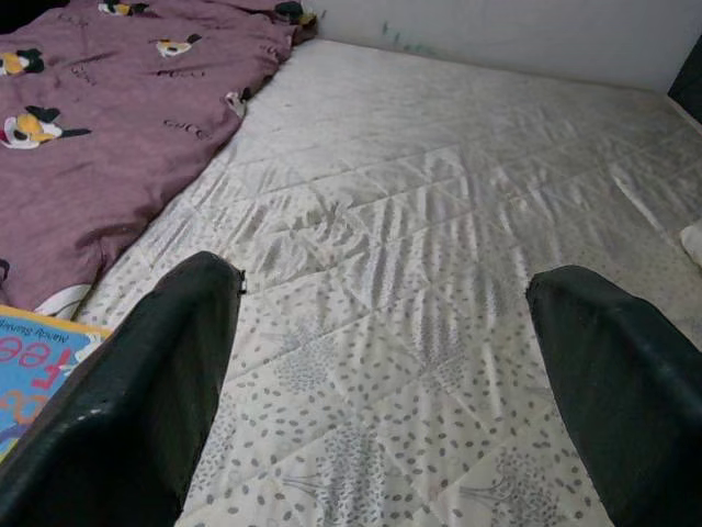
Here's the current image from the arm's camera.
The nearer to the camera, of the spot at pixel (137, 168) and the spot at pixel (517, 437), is the spot at pixel (517, 437).
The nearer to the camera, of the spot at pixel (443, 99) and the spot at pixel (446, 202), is the spot at pixel (446, 202).
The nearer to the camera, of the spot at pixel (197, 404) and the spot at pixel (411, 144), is the spot at pixel (197, 404).
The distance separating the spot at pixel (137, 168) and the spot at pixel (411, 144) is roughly 500 mm.
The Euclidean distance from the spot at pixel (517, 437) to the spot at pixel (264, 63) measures 957 mm.
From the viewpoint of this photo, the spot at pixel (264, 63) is 1044 mm away.
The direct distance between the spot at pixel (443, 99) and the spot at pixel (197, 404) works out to 1114 mm.
